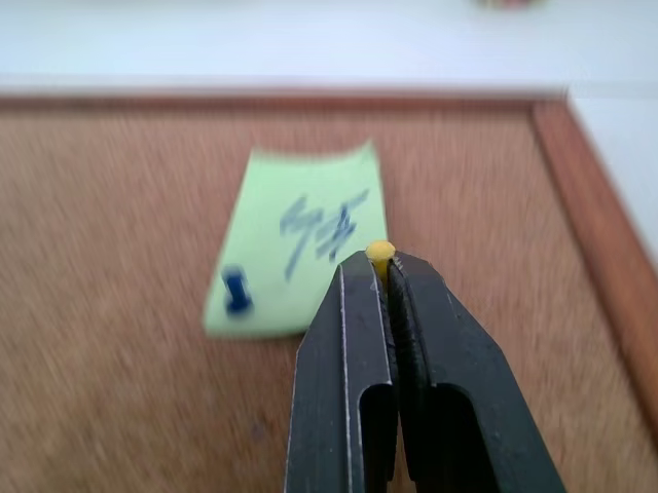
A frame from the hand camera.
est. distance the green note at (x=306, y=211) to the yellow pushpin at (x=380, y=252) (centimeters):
5.4
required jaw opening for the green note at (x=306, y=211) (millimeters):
54
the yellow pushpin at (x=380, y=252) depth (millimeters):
95
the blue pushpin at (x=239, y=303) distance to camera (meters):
0.116
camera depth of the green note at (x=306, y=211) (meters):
0.144
